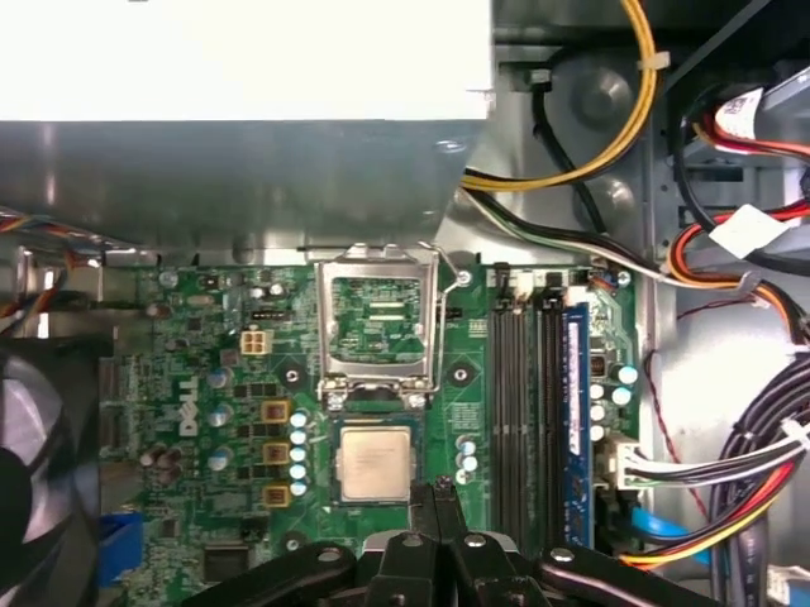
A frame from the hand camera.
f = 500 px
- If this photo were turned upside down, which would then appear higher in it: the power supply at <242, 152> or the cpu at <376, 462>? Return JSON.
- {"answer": "the cpu"}
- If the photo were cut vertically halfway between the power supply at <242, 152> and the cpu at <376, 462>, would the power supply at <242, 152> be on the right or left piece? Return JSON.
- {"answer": "left"}
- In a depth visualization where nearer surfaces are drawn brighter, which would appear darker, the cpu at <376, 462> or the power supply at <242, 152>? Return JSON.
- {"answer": "the cpu"}
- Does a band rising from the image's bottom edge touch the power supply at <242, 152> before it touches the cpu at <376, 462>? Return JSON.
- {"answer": "no"}
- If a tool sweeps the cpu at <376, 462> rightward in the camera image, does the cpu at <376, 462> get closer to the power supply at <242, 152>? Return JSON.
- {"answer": "no"}
